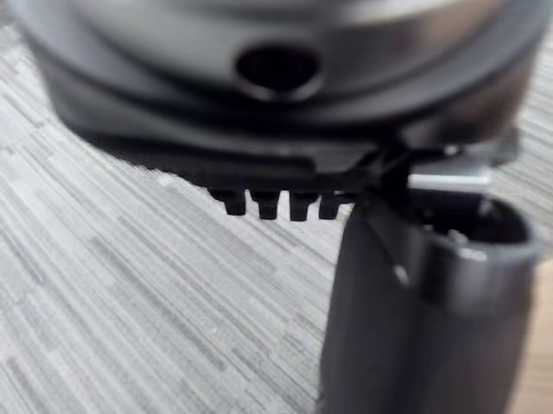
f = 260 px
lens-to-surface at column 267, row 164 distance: 0.061 metres
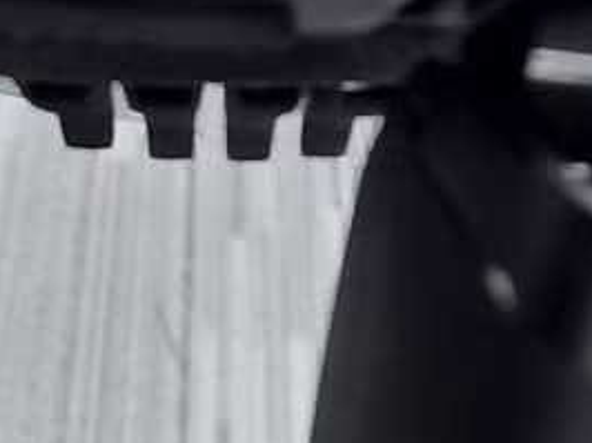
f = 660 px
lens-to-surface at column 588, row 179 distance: 0.047 metres
